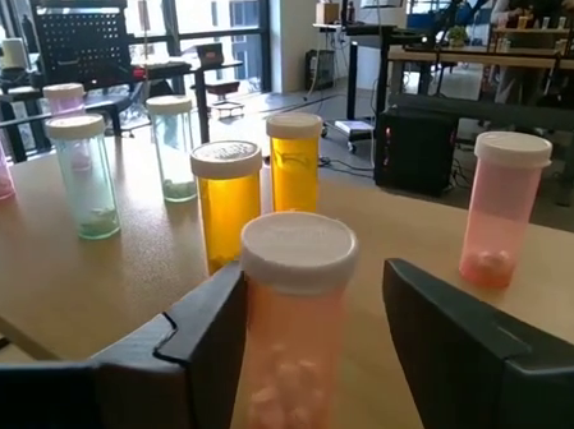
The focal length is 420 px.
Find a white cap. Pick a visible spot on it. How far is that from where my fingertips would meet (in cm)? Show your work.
Where the fingertips would meet: at (323, 275), depth ≈ 10.9 cm
White cap: at (298, 244), depth ≈ 10.1 cm
Ahead = object depth - fingertip depth = 10.1 - 10.9 = -0.8 cm
Right of the fingertips ≈ -0.7 cm
Down from the fingertips ≈ -0.9 cm
Distance = √(ahead² + right² + down²) = √((-0.8)² + (-0.7)² + (-0.9)²) = 1.4 cm
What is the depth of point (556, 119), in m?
2.403
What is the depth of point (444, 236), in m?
0.214
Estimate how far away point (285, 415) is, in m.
0.115
